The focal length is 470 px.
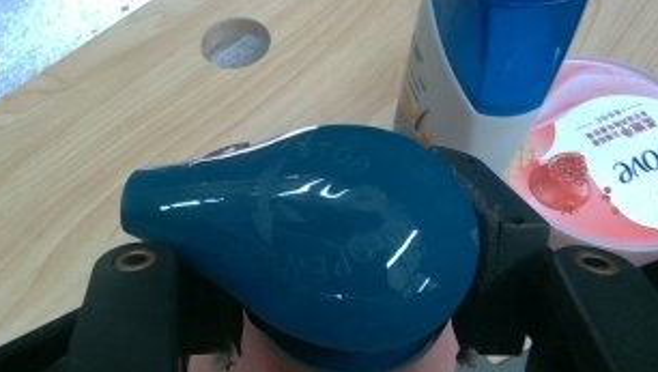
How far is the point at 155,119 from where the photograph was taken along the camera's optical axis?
293 millimetres

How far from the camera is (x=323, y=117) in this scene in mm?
294

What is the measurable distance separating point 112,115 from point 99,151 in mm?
28

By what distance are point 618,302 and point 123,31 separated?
35.3cm

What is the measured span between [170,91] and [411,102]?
0.196 meters

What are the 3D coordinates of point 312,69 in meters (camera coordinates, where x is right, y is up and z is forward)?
(-0.011, 0.078, 0.312)

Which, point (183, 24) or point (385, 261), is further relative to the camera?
point (183, 24)

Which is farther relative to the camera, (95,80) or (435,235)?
(95,80)

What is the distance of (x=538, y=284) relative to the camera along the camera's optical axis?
0.080 meters

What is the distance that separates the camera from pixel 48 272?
245 millimetres

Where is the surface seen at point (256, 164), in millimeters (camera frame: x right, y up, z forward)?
(-13, 4, 80)

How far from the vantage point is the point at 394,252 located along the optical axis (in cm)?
7.3

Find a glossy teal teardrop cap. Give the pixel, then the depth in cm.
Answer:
[312, 233], 7.3 cm

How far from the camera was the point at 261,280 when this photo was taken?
2.94 inches

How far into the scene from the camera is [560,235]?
18.5cm

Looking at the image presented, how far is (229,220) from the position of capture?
76 millimetres

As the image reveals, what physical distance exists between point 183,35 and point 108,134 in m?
0.094

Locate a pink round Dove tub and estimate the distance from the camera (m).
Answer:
(631, 158), 0.197 m

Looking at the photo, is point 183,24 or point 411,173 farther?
point 183,24

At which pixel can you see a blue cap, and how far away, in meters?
[493,29], 0.117 meters
